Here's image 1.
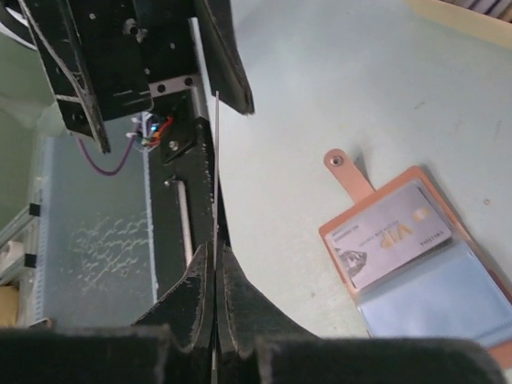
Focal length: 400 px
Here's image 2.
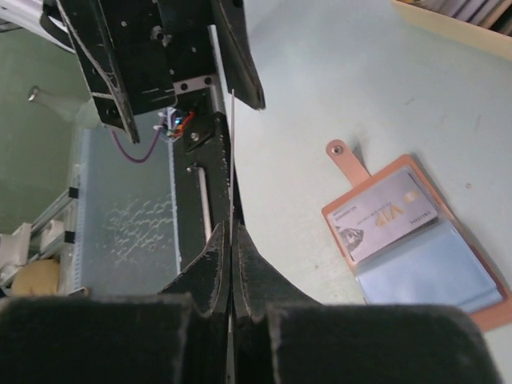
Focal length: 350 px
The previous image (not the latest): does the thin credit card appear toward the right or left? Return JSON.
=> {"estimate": "right"}
